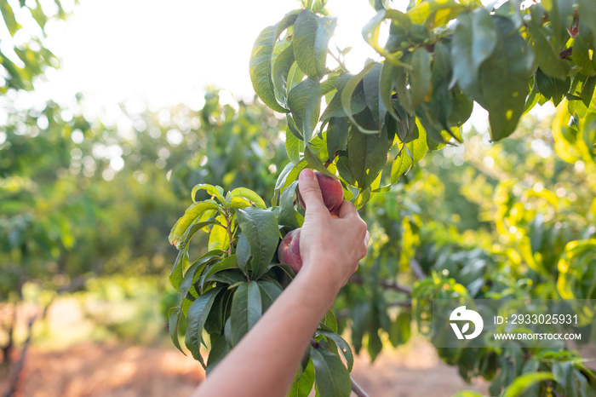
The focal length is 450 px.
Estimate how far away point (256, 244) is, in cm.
51.6
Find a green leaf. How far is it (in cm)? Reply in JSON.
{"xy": [505, 79], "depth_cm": 43.8}
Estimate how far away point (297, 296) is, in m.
0.45
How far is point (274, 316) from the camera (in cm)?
43.5
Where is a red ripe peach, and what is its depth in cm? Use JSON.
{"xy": [328, 192], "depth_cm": 57.9}
